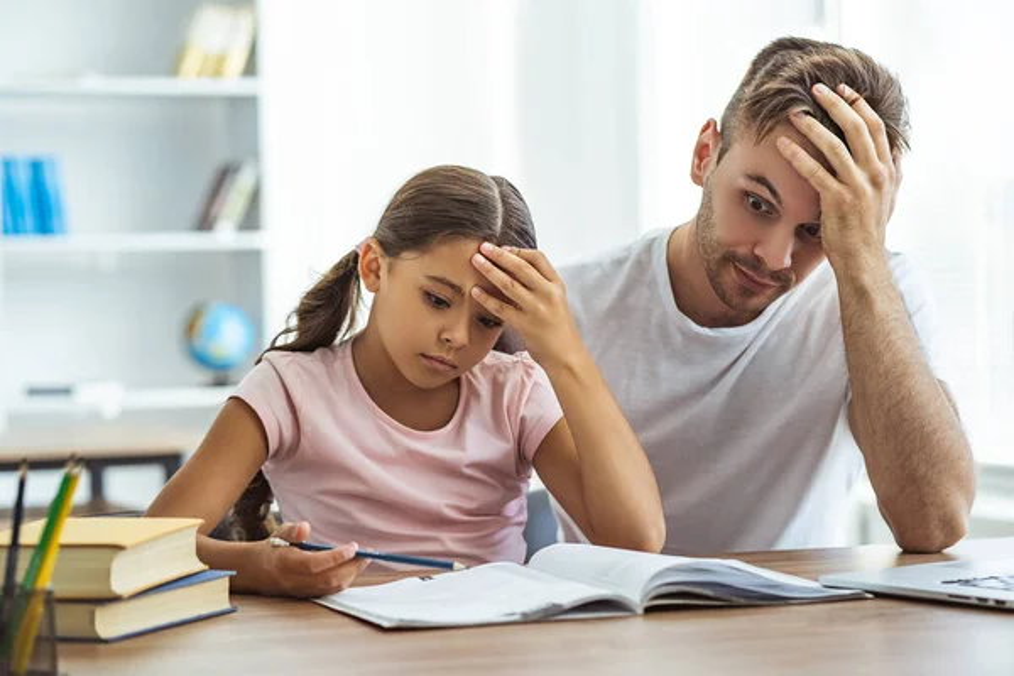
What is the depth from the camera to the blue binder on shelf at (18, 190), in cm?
505.9
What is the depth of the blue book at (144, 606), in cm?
210.7
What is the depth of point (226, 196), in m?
5.158
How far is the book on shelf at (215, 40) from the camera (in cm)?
514.9
